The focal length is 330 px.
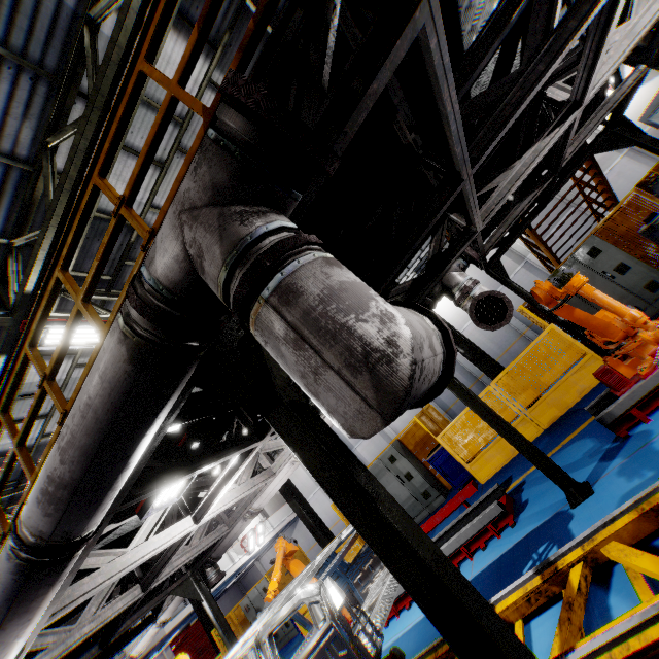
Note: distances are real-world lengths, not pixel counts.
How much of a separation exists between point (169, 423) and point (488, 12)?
182 inches

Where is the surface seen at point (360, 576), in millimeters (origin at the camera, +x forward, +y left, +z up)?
(4773, -455, -3573)

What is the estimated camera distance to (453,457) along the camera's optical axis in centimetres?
916

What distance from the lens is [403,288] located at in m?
5.64

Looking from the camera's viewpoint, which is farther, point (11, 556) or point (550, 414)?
point (550, 414)

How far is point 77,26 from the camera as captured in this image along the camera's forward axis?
478 centimetres

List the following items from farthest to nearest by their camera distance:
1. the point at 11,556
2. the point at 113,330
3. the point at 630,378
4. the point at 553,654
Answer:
the point at 630,378 > the point at 553,654 > the point at 11,556 > the point at 113,330

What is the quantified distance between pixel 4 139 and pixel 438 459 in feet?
36.9

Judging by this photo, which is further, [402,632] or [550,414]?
[550,414]

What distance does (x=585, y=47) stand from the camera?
367 cm

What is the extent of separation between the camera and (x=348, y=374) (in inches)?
42.7

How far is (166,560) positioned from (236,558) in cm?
2190

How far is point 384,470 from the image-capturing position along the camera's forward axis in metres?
10.8

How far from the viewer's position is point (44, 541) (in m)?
2.16

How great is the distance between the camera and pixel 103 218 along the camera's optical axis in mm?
6770

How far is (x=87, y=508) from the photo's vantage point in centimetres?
212

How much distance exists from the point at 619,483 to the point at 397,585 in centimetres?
295

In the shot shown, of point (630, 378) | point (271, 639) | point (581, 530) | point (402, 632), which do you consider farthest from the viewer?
point (402, 632)

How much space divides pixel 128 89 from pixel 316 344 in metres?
2.96

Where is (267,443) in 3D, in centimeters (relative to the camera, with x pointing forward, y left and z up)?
(696, 132, -240)

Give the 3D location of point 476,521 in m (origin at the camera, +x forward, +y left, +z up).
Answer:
(5.56, -2.48, -3.24)

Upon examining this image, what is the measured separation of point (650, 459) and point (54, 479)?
5810mm

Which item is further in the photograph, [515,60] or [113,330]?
[515,60]
